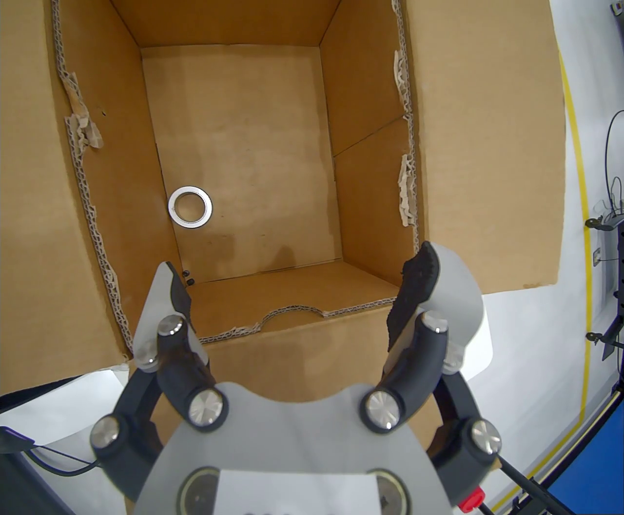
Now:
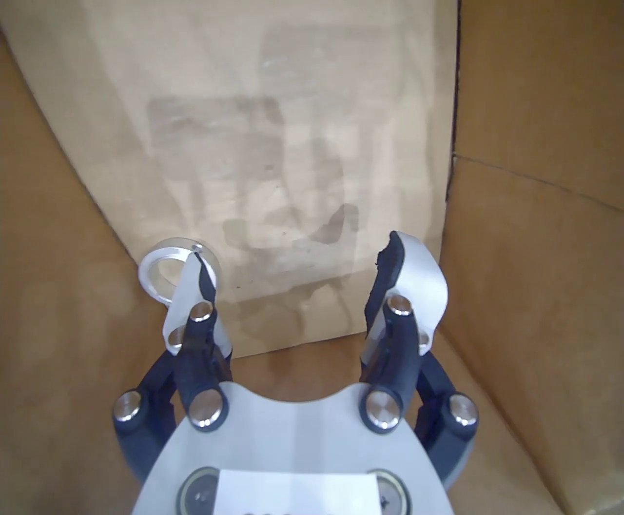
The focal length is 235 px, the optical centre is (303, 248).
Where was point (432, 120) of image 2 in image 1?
[321, 140]
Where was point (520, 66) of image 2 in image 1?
[341, 113]
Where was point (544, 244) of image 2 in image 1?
[359, 168]
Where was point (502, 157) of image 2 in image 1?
[344, 146]
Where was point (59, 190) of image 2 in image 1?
[150, 138]
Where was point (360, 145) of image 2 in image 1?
[289, 146]
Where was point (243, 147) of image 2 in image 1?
[237, 139]
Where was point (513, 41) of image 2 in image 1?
[339, 106]
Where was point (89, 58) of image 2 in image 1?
[181, 95]
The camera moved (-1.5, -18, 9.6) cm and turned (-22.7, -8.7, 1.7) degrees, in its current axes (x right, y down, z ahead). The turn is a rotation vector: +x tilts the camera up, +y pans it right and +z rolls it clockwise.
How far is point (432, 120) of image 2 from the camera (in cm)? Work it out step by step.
Same point in image 1: (321, 140)
Lens distortion: too large to triangulate
Depth ≈ 12.7 cm
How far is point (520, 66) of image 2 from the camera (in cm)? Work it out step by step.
Same point in image 1: (341, 113)
Lens distortion: too large to triangulate
Depth ≈ 8.4 cm
